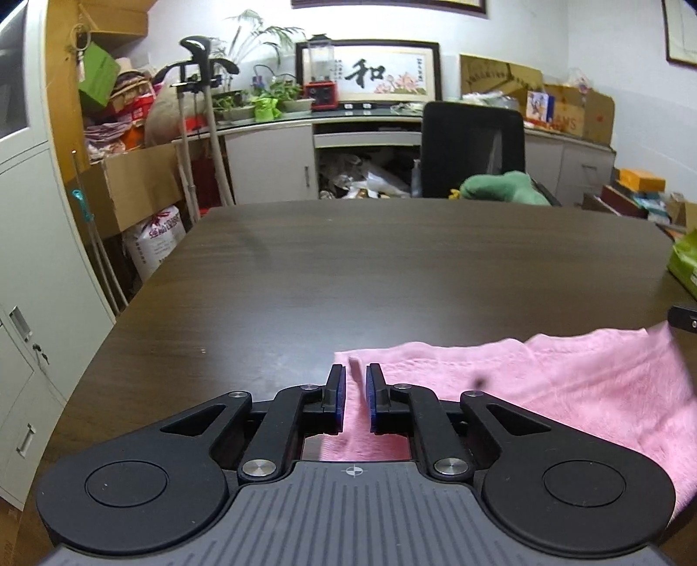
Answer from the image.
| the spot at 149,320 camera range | 30 cm |
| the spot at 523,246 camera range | 41 cm |
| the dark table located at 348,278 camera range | 35 cm |
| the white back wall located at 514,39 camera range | 145 cm |
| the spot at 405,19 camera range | 144 cm |
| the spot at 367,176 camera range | 152 cm |
